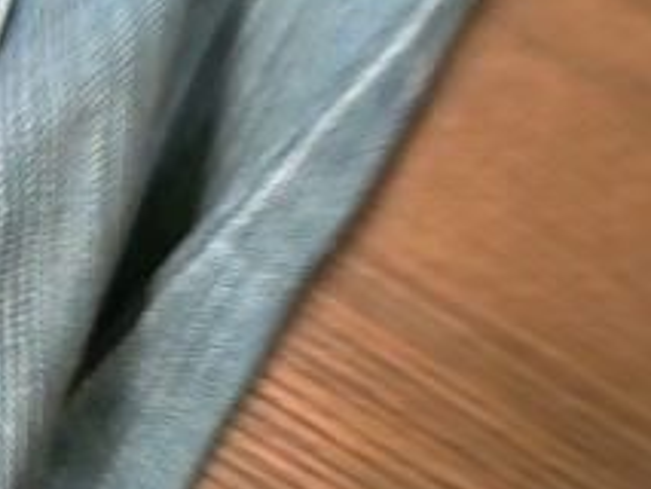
Operator: How far is the spot at (218, 469) located from the spot at (184, 191)?
[a] 1.6 inches [b] 3.0 inches
Robot: a
Operator: What is the distance between the camera and the spot at (35, 4)?
[a] 3.1 inches [b] 5.1 inches [c] 8.5 inches
Robot: b
Operator: Figure out whether the spot at (29, 71) or the spot at (184, 191) is nearer the camera.
[a] the spot at (184, 191) [b] the spot at (29, 71)
Robot: b
Operator: Quick one: how much further out is the spot at (441, 166) than the spot at (102, 22)?
[a] 0.9 inches [b] 0.2 inches [c] 0.4 inches [d] 0.1 inches
Robot: a
